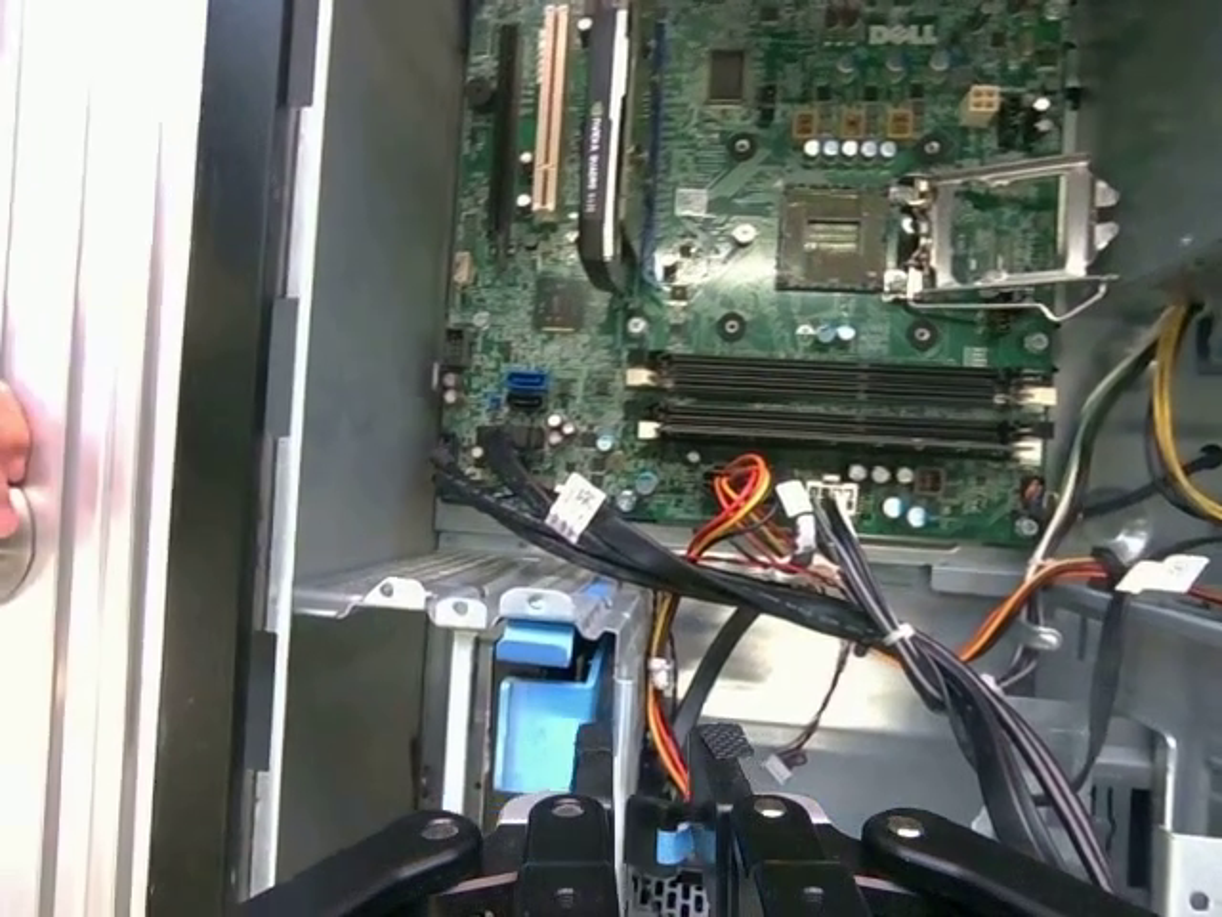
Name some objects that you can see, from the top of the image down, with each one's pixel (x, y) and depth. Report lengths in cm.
1. metal CPU socket bracket: [928, 201]; 29.6 cm
2. green computer motherboard: [680, 232]; 31.3 cm
3. orange and yellow wire: [743, 486]; 27.2 cm
4. orange and yellow wire: [1066, 568]; 26.8 cm
5. blue plastic latch: [522, 642]; 17.1 cm
6. blue plastic latch: [539, 721]; 17.4 cm
7. black cable bundle: [997, 742]; 21.4 cm

